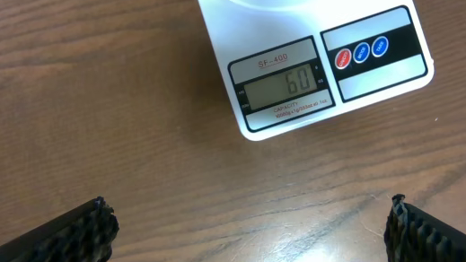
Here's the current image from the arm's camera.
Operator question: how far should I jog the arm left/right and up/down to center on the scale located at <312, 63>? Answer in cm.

right 5 centimetres, up 1 centimetre

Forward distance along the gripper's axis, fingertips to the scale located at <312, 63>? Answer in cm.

14 centimetres

